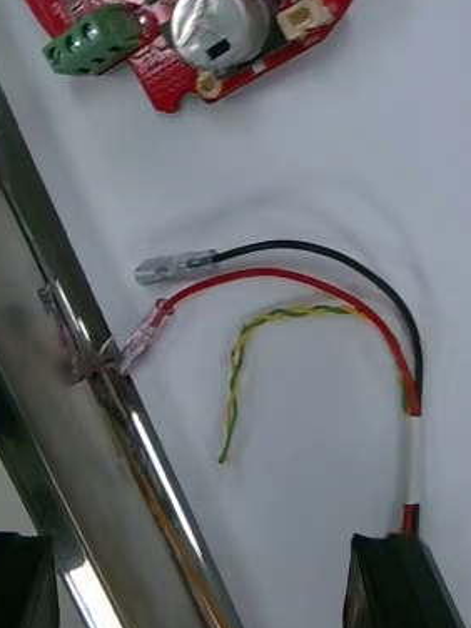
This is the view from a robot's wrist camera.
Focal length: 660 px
The estimated depth of the surface at [279, 530] from the camera is 7.4 inches.
The distance of the surface at [92, 243] from the surface at [19, 94] is about 1.6 inches.
The Euclidean distance from the surface at [69, 391] to the surface at [249, 395] measures 1.8 inches.
In the real scene, the surface at [309, 207] and the surface at [201, 378] are separated by 2.1 inches, point to point.
In this image, the depth of the surface at [249, 395] is roughly 6.9 inches.
The estimated depth of the surface at [309, 207] from the camera is 6.0 inches.
